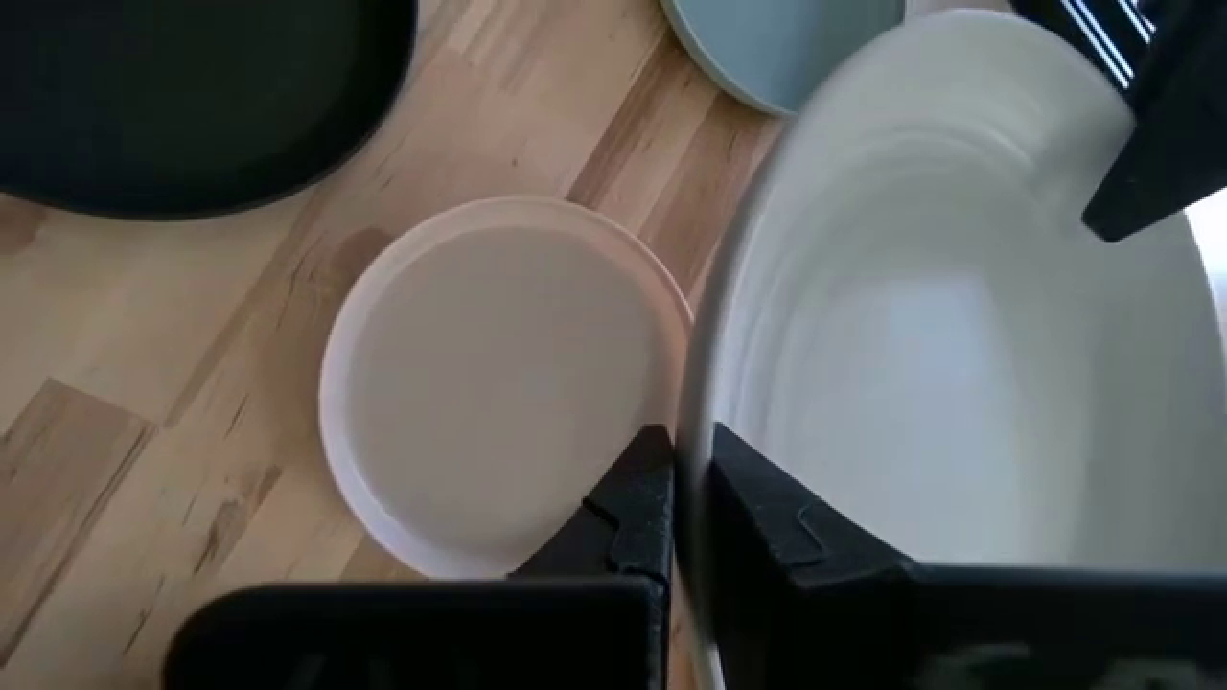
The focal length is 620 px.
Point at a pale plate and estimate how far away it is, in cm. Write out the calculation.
Position in the image: (505, 355)
Edges: (349, 505), (632, 238)
Apparent span = sqrt((632 - 349)^2 + (505 - 238)^2) = 389 px
Actual span ≈ 18.3 cm
Distance from the camera = focal length * actual span / apparent span = 620 * 18.3 / 389 = 29.2 cm
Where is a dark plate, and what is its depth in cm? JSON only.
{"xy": [188, 106], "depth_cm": 24.6}
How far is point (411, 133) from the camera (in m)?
0.287
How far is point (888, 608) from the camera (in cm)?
4.2
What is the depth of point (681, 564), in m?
0.093
